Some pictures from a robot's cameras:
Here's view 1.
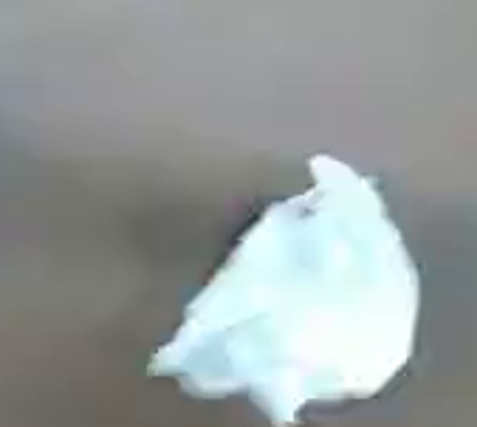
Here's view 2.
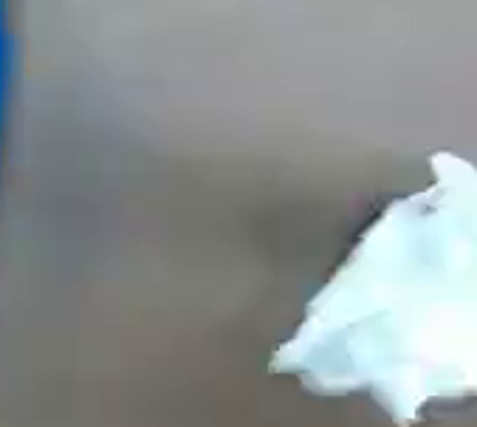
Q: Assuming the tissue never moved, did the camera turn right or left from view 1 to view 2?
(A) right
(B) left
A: B
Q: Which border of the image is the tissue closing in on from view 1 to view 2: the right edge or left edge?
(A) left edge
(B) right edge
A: B
